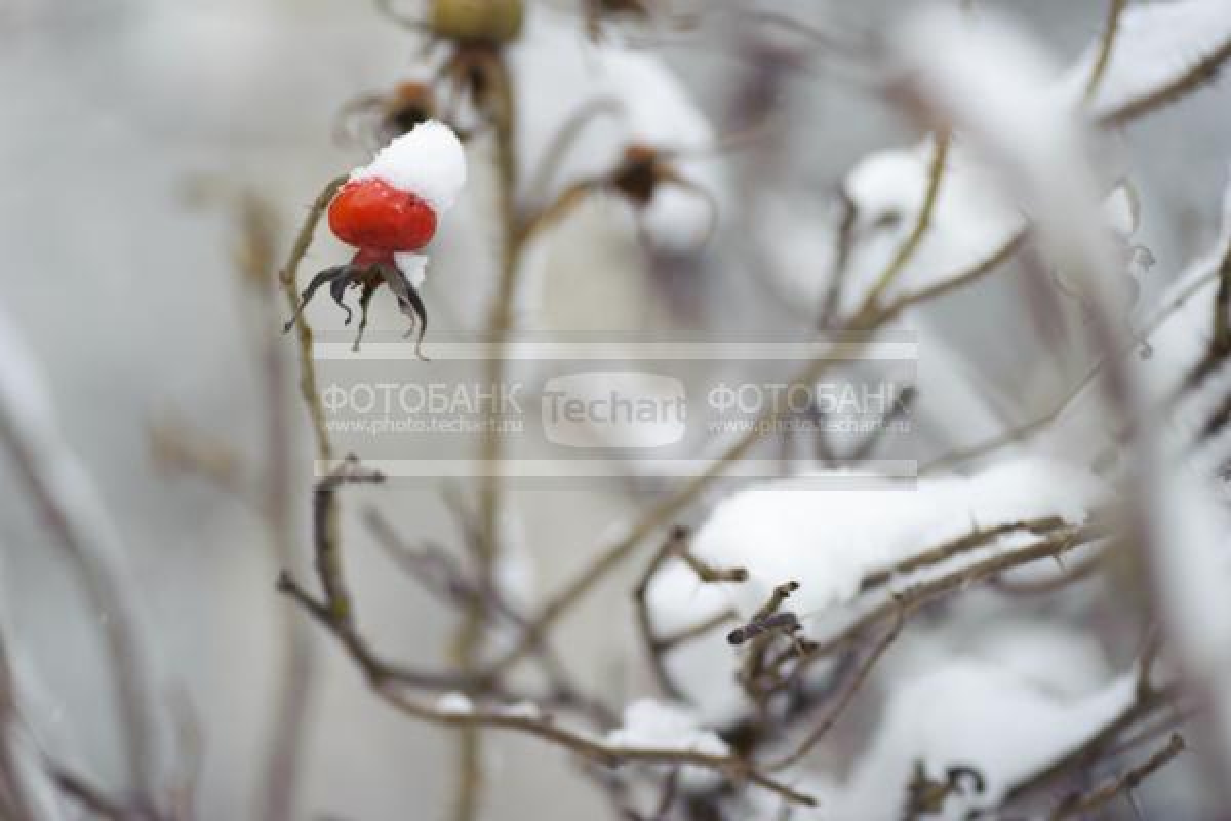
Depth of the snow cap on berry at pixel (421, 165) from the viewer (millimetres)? ~294 millimetres
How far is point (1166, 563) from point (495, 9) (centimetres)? ~18.6 centimetres
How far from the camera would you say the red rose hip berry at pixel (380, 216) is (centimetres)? ~30.5 centimetres
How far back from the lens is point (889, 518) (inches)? ~12.9 inches
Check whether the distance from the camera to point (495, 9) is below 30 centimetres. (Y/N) N
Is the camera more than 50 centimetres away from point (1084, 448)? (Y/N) N
